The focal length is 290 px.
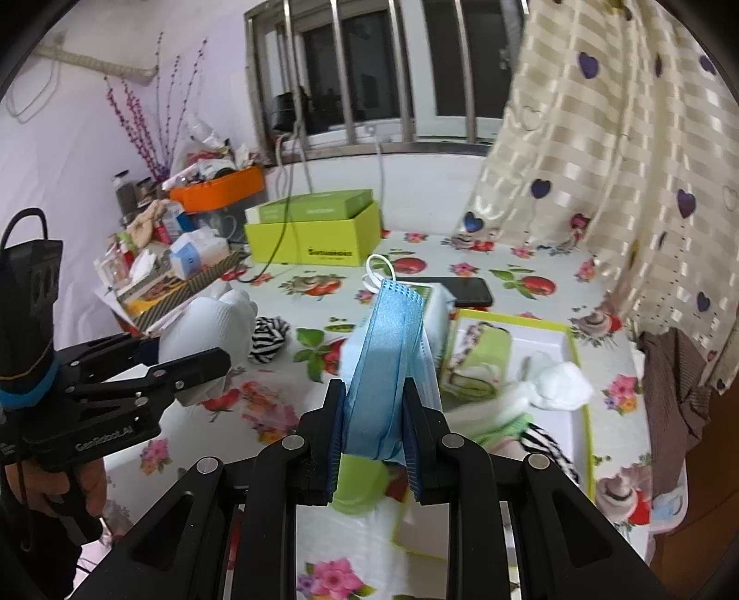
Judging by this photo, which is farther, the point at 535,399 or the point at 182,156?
the point at 182,156

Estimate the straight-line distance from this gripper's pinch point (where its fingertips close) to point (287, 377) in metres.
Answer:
0.214

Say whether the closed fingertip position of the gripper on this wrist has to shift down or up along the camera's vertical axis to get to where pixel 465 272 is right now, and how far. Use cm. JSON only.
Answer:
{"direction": "up", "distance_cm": 11.0}

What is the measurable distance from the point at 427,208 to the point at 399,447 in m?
0.567

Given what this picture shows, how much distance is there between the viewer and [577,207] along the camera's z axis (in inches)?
15.76

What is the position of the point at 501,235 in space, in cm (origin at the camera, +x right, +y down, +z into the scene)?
(27.2, -16.1, 52.2)

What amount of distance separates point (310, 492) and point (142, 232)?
0.936 m

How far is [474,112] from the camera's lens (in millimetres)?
425

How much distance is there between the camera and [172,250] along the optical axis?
1.798 feet

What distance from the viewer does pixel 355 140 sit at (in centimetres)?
57.3

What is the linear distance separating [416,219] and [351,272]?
0.218 m

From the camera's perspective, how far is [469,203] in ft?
1.710

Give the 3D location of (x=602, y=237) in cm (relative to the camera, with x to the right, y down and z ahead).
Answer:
(46.6, -15.1, 40.9)

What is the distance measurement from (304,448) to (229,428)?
24.4cm

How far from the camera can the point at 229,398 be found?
11.59 inches

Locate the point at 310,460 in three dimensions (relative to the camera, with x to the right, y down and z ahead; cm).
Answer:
(-1.7, 4.2, 7.2)

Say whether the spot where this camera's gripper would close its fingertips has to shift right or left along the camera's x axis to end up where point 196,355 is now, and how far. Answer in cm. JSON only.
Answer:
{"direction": "left", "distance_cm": 8.8}

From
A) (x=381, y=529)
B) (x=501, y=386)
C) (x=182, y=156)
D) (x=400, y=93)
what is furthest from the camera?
(x=182, y=156)

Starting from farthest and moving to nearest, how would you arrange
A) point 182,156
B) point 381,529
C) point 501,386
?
point 182,156 > point 501,386 > point 381,529

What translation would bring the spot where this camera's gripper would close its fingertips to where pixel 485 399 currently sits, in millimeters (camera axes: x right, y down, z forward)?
(98, 37, 91)

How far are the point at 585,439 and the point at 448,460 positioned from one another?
0.702ft

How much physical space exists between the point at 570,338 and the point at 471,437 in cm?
18.8

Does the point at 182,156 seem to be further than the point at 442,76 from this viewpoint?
Yes

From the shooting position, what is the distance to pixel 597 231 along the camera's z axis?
1.326ft

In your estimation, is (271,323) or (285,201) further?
(285,201)

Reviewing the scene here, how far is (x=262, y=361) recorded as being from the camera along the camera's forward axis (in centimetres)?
33.8

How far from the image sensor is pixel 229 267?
1.928 ft
